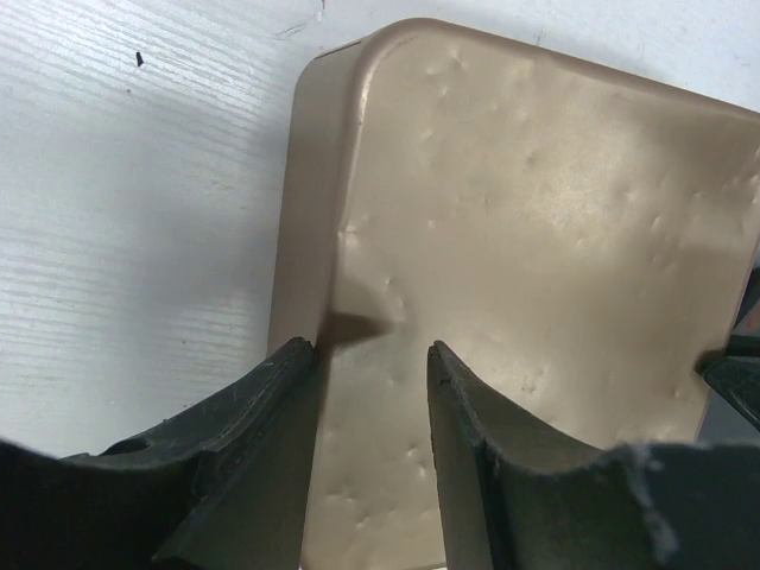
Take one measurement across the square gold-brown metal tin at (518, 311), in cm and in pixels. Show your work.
Real size ≈ 18.7 cm
Opposite edges: (274, 284), (727, 335)
Apparent size = sqrt((727 - 274)^2 + (335 - 284)^2) = 456 px
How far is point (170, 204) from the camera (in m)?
0.18
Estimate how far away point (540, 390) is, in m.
0.18
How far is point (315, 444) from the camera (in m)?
0.14
